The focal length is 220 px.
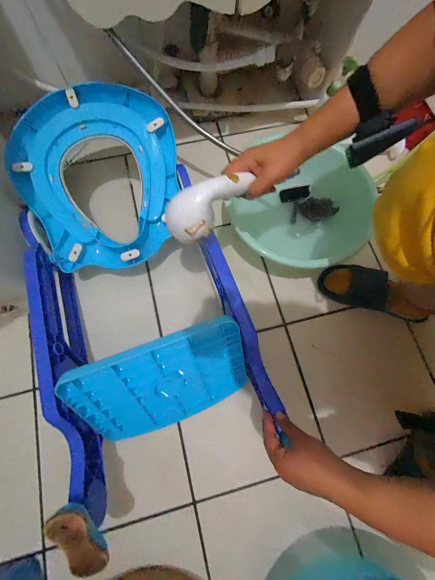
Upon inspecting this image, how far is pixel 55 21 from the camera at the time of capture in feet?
1.804

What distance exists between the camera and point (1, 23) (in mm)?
511

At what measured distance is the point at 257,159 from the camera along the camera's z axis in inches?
12.85

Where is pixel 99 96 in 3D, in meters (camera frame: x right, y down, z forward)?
(-0.257, -0.416, 0.468)

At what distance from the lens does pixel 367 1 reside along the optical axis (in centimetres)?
48.5

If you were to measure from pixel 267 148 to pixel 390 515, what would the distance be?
0.461m

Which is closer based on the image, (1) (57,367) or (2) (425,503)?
(2) (425,503)

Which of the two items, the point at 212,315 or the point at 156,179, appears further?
the point at 212,315

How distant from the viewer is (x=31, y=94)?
613 mm

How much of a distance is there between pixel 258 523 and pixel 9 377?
62.7cm

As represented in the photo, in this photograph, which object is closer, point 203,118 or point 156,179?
point 156,179

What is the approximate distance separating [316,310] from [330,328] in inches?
2.10

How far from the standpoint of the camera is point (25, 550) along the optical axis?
0.409 metres

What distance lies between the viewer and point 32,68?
58.7 centimetres

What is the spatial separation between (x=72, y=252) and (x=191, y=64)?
0.533 m

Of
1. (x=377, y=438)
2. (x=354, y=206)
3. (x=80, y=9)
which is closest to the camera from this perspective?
(x=80, y=9)

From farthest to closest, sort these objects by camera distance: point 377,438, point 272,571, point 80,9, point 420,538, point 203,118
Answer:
point 203,118
point 377,438
point 272,571
point 80,9
point 420,538

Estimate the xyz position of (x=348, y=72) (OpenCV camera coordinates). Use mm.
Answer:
(279, -470, 499)

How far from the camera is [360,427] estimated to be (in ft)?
1.731

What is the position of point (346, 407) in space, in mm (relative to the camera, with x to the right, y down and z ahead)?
(300, 277, 537)

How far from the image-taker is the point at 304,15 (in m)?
0.489

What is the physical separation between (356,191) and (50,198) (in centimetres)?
72.9

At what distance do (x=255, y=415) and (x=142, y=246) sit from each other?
0.455 metres
